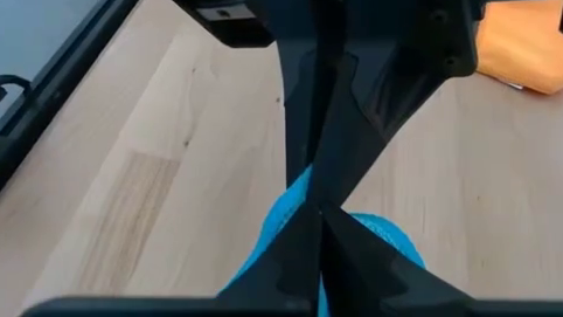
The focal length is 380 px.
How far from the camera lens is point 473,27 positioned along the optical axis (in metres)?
0.12

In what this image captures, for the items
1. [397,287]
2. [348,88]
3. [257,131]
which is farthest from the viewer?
[257,131]

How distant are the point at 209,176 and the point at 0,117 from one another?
14.0cm

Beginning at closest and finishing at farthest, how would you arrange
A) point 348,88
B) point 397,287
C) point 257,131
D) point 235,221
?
point 397,287 → point 348,88 → point 235,221 → point 257,131

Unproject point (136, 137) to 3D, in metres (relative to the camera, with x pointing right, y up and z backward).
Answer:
(-0.097, 0.014, -0.254)

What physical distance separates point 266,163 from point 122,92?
119mm

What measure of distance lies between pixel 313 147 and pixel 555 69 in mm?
294

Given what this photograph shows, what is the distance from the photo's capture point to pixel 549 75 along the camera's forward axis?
0.31 m

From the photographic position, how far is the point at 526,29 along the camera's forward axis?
12.90 inches

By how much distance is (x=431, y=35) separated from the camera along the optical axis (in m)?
0.12

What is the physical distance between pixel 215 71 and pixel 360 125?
0.668 feet

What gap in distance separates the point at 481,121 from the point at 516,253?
0.11 metres

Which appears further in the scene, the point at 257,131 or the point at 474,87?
the point at 474,87

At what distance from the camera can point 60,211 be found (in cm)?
22.0

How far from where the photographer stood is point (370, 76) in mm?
113

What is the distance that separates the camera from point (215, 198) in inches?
9.20

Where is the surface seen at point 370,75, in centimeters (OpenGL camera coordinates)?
(2.7, 2.5, -11.3)

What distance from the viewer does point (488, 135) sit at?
0.938ft

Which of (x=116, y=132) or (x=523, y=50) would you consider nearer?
(x=116, y=132)

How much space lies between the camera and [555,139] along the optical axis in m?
0.29

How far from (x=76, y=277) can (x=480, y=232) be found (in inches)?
9.40

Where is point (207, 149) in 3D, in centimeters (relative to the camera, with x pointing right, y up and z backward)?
(-5.0, 0.6, -25.4)

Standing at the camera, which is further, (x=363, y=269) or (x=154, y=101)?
(x=154, y=101)
